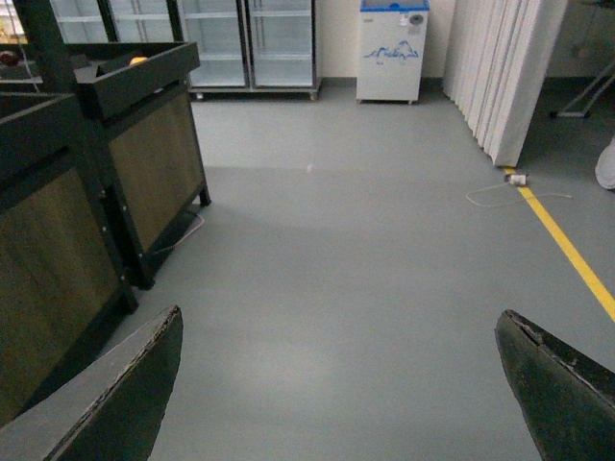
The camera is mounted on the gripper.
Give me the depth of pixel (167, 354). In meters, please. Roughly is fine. Estimated at 0.09 meters.
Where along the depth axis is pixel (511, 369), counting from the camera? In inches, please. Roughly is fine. 4 inches.
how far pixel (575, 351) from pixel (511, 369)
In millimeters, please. About 16 millimeters.
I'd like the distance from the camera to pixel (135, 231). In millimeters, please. Depth: 1222 millimeters.
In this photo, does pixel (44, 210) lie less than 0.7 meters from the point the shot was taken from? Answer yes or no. no
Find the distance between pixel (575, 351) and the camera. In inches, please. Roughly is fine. It's about 3 inches away.
